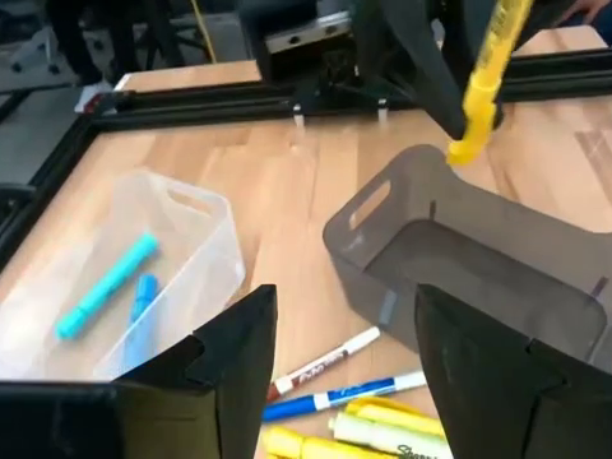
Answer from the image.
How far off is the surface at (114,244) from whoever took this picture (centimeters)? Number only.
42.6
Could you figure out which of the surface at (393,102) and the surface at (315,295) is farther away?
surface at (393,102)
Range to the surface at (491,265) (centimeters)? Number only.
35.6
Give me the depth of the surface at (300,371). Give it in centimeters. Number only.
31.7
